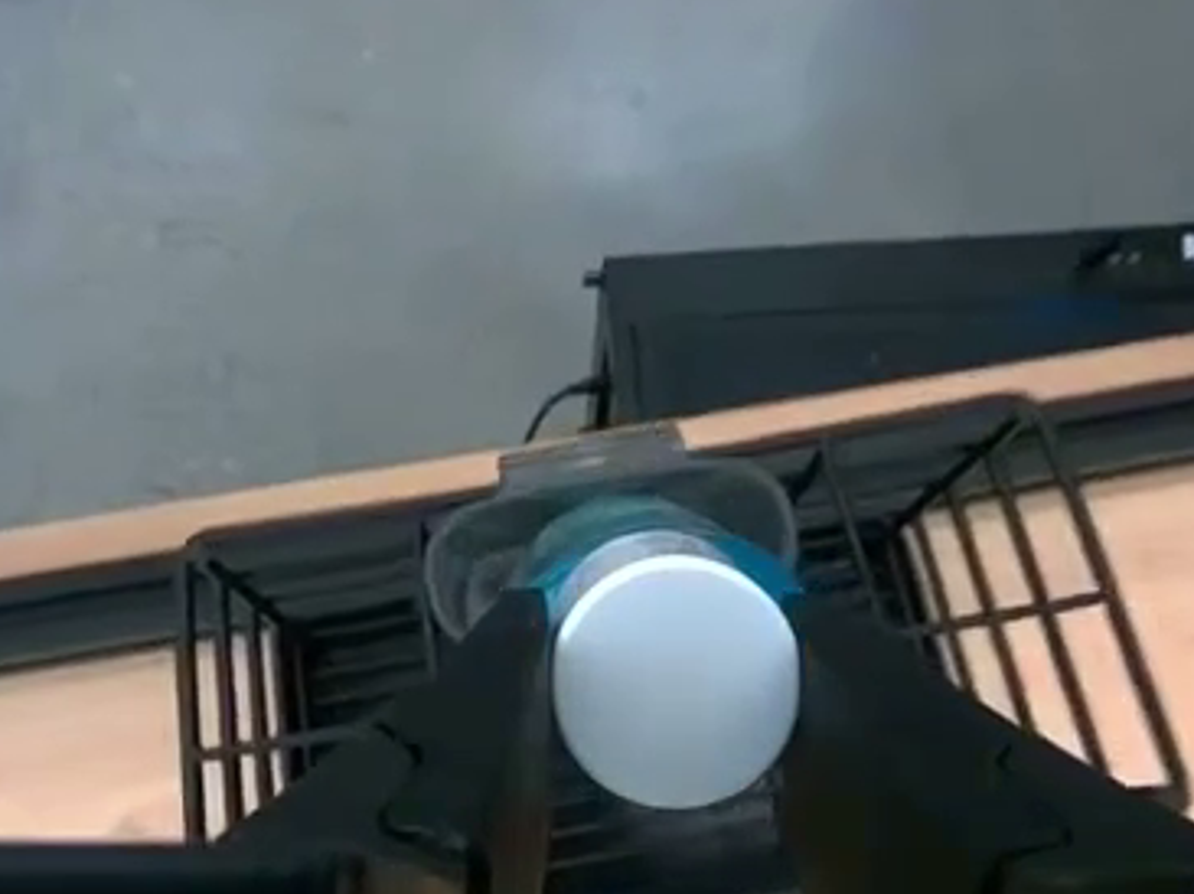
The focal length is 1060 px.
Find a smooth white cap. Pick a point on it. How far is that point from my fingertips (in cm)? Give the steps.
Where the fingertips would meet: pixel (659, 638), depth ≈ 11.0 cm
Smooth white cap: pixel (676, 644), depth ≈ 9.2 cm
Forward = object depth - fingertip depth = 9.2 - 11.0 = -1.8 cm
Right of the fingertips ≈ 0.0 cm
Down from the fingertips ≈ -0.2 cm
Straight-line distance = sqrt(forward^2 + right^2 + down^2) = sqrt((-1.8)^2 + 0.0^2 + (-0.2)^2) = 1.8 cm
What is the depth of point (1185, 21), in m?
1.432
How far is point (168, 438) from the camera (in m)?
1.187
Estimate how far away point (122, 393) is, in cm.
120.5
